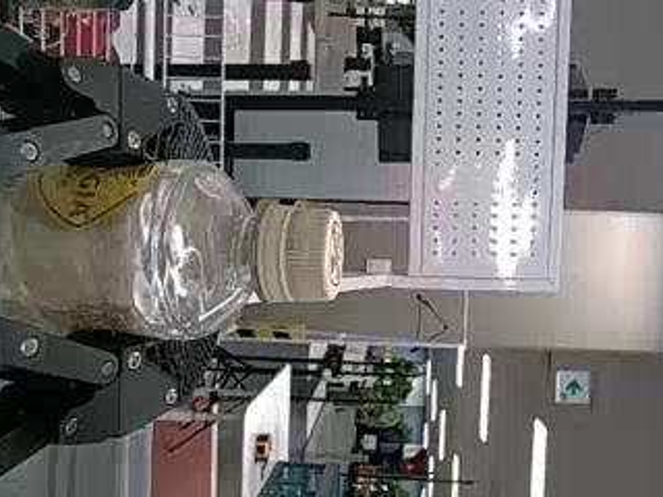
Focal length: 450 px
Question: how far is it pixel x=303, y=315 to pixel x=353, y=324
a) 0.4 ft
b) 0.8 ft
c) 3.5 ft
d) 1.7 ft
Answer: b

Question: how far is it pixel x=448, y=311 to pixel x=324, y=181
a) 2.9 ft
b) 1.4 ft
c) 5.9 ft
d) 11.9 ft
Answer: a

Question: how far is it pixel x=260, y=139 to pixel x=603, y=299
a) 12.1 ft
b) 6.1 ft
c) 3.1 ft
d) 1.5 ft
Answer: b

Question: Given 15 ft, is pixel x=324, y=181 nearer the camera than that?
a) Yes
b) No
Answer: a

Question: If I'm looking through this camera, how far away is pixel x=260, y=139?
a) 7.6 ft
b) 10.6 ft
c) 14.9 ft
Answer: a

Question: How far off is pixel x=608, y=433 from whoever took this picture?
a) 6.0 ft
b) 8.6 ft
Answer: b

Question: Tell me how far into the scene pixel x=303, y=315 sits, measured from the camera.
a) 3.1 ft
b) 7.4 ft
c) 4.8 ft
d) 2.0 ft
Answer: b

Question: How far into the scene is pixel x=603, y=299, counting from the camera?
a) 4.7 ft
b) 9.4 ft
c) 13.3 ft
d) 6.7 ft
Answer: d

